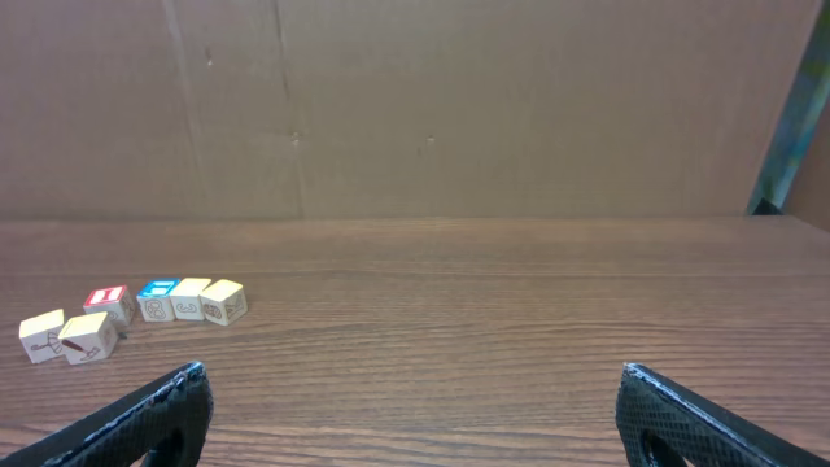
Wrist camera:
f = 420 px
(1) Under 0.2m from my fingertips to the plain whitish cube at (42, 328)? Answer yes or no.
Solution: no
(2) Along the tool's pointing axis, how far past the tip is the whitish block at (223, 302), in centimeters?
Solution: Looks like 26.3cm.
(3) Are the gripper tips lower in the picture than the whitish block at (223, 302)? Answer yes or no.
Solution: Yes.
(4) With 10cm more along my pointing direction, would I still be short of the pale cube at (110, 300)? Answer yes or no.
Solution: yes
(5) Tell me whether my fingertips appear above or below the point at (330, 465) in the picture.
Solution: In the picture, the fingertips are above the point at (330, 465).
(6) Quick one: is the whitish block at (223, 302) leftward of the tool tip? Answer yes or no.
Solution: yes
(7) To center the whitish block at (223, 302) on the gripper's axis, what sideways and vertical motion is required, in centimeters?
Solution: To line the gripper up with the whitish block at (223, 302) in its own frame, it should move 18.1cm to the left and 15.7cm down.
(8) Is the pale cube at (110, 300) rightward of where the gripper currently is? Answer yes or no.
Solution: no
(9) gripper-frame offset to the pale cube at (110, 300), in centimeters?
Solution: The hand-frame displacement from the fingertips to the pale cube at (110, 300) is 28.9cm to the left, 15.4cm down and 26.1cm forward.
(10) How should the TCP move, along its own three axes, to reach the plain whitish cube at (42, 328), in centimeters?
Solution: Move 32.2cm to the left, 15.6cm down and 22.0cm forward.
